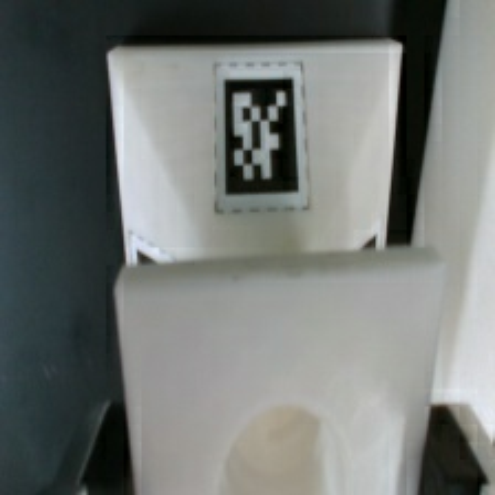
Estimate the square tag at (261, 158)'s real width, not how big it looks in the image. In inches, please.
1.1

